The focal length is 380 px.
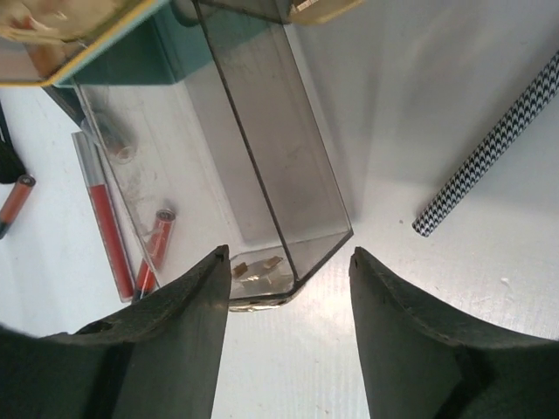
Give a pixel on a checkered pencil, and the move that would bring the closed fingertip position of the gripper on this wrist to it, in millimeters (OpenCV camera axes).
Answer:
(523, 114), offset (88, -53, -12)

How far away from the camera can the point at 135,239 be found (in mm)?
285

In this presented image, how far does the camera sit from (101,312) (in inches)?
13.37

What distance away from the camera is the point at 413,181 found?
170 mm

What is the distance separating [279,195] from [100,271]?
24.5 cm

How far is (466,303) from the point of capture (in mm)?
171

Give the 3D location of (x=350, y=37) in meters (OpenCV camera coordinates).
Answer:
(0.032, -0.077, 0.167)

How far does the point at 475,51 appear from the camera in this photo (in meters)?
0.144

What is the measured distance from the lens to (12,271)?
16.27 inches

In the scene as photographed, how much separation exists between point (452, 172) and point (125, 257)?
0.796 ft

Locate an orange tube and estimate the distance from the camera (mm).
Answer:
(12,205), 353 mm

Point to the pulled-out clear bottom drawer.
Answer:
(270, 167)

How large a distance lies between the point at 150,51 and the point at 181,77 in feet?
0.067

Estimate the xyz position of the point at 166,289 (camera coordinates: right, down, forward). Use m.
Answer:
(-0.030, 0.021, 0.101)

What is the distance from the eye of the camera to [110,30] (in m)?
0.131

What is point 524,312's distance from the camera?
0.523 ft

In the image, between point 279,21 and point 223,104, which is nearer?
point 279,21

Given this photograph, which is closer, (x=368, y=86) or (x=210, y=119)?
(x=368, y=86)

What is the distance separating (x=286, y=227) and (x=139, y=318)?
0.229 ft

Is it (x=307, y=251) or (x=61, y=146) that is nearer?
(x=307, y=251)
